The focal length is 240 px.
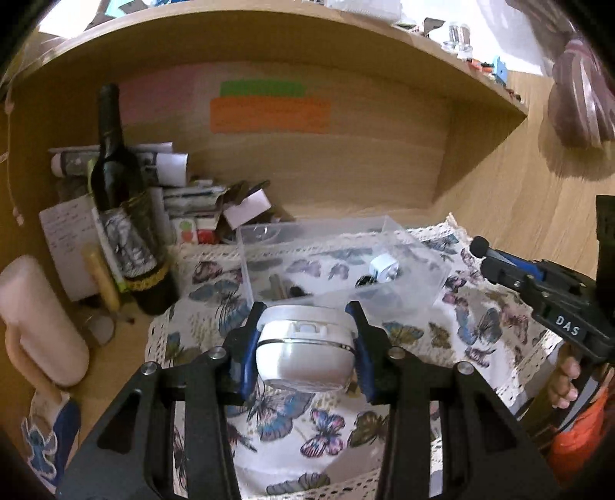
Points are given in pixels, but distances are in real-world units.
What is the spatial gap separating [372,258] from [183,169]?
336 millimetres

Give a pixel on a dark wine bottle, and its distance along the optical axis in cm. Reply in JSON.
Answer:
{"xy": [127, 215], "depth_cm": 19.3}

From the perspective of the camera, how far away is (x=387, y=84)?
1.192ft

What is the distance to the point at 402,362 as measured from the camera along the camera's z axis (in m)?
0.070

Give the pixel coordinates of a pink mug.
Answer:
(35,319)

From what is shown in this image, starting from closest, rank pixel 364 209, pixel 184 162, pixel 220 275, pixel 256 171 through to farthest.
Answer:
pixel 184 162 < pixel 220 275 < pixel 256 171 < pixel 364 209

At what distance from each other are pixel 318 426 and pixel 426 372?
167mm

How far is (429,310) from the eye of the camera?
0.306 metres

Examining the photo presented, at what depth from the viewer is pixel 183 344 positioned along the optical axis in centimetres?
23.1

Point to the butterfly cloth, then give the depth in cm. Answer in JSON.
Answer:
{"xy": [477, 331], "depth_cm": 27.0}

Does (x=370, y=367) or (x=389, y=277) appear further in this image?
(x=389, y=277)

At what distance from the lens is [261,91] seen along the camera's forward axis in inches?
12.78

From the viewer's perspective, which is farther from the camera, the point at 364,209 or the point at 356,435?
the point at 364,209

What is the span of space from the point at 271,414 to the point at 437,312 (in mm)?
264

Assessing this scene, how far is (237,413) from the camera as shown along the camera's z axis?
0.175 metres

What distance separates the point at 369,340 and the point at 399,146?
47.6 centimetres

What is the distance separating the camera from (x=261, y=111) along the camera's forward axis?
0.345 metres

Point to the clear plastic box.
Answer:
[408,287]

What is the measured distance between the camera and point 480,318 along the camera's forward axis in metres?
0.287

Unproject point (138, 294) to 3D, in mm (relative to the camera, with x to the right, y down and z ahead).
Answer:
(-214, 58, 241)

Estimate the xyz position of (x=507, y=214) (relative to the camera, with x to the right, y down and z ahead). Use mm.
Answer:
(396, -67, 339)
